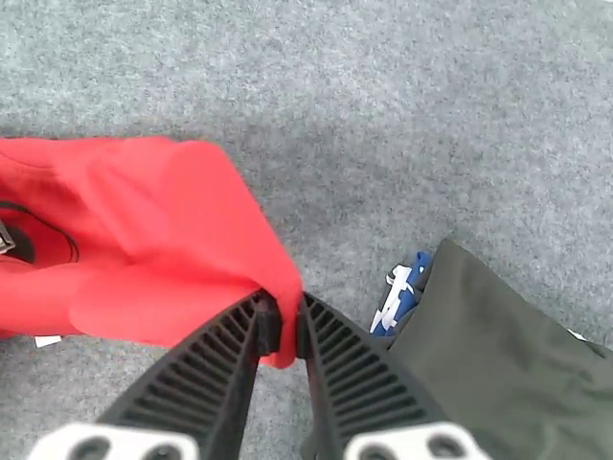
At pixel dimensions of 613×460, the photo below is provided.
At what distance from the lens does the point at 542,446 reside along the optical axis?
0.825 ft

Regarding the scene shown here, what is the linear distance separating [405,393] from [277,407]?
217 mm

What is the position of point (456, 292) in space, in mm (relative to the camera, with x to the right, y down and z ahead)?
(84, 37, 259)

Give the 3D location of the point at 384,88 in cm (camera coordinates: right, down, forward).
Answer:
(5.0, -10.3, 31.5)

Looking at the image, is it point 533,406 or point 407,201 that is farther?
point 407,201

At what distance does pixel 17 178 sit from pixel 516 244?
31.7cm

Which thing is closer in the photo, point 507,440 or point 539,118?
point 507,440

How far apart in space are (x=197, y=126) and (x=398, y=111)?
143 millimetres

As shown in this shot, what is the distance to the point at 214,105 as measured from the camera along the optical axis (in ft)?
0.973

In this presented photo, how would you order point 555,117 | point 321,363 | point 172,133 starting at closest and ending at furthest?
point 321,363
point 172,133
point 555,117

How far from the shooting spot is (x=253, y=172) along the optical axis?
296 millimetres

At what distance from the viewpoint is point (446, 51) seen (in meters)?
0.325

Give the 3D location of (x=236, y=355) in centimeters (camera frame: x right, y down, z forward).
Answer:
(-1.9, 2.9, 10.2)

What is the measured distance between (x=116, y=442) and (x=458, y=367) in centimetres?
22.3

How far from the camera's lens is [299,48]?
0.309m

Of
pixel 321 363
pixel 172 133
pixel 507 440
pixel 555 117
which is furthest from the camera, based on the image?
pixel 555 117

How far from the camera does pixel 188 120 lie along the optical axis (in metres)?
0.293

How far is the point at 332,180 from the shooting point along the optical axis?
30.3cm

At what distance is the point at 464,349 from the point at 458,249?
0.060 metres

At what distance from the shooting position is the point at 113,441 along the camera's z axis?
7.0cm

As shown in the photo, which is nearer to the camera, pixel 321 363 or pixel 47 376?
pixel 321 363

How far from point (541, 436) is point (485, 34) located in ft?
0.920

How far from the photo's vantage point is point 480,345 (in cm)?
25.9
